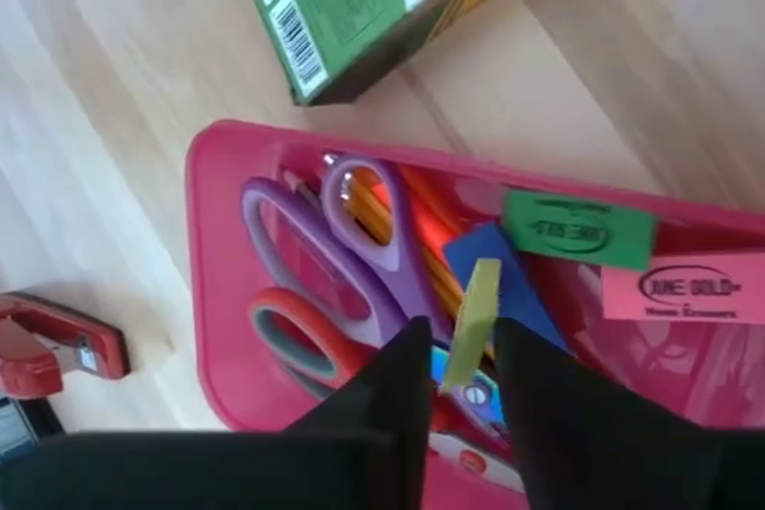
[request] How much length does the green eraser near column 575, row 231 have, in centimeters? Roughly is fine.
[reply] 5
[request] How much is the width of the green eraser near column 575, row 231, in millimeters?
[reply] 18
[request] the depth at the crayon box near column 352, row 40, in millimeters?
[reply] 144
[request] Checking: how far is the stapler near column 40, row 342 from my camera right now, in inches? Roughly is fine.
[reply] 12
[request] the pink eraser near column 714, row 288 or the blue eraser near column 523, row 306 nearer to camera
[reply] pink eraser
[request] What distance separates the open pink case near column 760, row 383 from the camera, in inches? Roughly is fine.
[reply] 5
